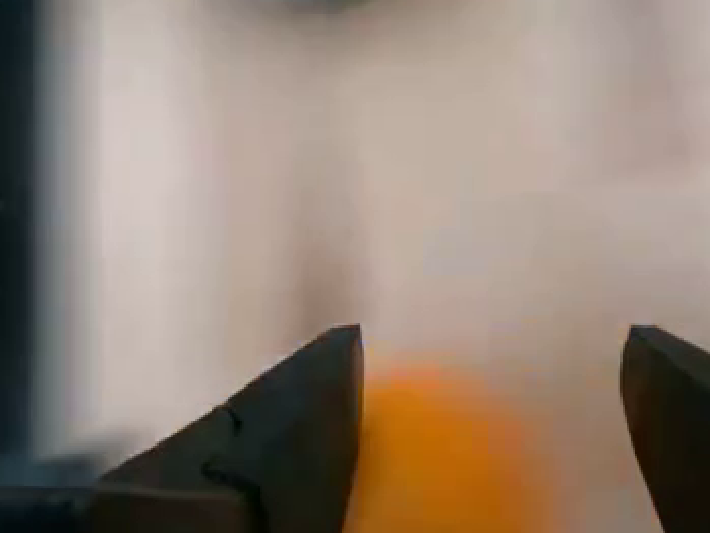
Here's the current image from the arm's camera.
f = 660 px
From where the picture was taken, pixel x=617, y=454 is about 0.11 meters away.
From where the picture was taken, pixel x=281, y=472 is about 0.07 meters away.
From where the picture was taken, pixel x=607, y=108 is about 0.11 meters away.
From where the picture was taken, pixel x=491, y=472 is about 0.11 meters away.
